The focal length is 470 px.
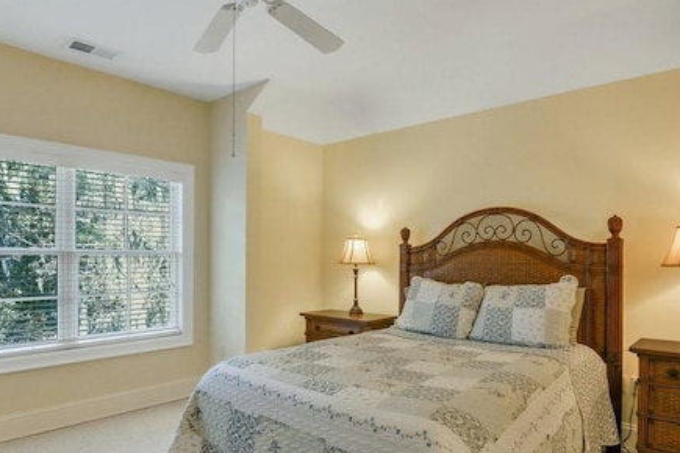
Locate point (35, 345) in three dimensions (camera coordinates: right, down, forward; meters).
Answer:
(-2.30, 0.90, 3.41)

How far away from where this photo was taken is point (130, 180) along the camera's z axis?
4052 mm

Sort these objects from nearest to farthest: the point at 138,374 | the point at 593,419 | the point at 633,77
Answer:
the point at 593,419, the point at 633,77, the point at 138,374

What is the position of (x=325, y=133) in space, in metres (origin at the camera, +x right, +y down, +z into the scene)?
(-0.15, -0.96, 4.91)

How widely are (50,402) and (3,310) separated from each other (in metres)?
0.78

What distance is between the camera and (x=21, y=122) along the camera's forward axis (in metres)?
3.41

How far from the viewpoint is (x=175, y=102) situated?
437 cm

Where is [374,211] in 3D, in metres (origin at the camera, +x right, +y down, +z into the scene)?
(0.33, -0.14, 4.64)

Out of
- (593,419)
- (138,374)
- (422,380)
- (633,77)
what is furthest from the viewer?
(138,374)

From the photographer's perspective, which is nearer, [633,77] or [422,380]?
[422,380]

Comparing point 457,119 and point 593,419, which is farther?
point 457,119

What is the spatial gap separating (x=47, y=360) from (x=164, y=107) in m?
2.35

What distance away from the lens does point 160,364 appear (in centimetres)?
412

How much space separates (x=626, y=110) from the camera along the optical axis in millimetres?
3298

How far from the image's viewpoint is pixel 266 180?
4.55 meters

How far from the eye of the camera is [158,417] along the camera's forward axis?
366 cm

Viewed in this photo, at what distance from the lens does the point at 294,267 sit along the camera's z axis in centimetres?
477

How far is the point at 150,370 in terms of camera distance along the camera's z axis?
405cm

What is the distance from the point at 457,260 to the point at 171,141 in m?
2.78

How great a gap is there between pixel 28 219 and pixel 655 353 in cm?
425

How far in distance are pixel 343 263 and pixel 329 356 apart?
1875 millimetres

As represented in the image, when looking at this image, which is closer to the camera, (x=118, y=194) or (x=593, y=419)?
(x=593, y=419)

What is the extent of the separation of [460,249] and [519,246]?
0.48 meters
